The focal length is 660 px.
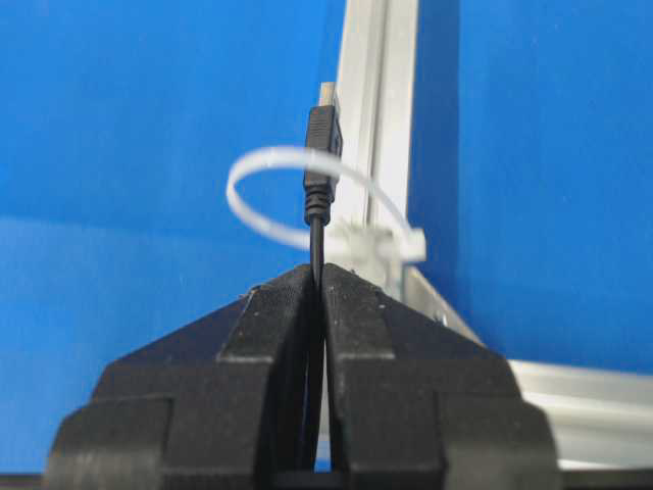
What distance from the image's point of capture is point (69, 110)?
0.925 feet

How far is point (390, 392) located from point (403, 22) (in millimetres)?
225

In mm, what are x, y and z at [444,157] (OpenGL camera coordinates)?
(50, 40, -272)

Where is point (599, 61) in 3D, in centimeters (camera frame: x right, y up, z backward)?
(12.4, 8.7, -29.8)

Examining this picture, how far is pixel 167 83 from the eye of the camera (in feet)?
0.950

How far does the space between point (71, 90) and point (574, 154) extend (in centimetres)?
21.5

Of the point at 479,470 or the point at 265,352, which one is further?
the point at 265,352

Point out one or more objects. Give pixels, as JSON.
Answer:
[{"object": "wire", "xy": [318, 219]}]

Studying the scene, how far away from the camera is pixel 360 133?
0.798 ft

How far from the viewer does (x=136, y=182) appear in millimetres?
265

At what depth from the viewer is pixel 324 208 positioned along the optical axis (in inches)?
6.41

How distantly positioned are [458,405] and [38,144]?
25.0 cm

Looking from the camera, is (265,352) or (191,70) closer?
(265,352)

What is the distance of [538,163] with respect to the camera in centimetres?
27.1

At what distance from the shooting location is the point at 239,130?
0.911ft

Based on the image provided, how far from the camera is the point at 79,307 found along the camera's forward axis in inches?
9.39

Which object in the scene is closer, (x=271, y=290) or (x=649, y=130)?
(x=271, y=290)

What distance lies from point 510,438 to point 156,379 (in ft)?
0.128
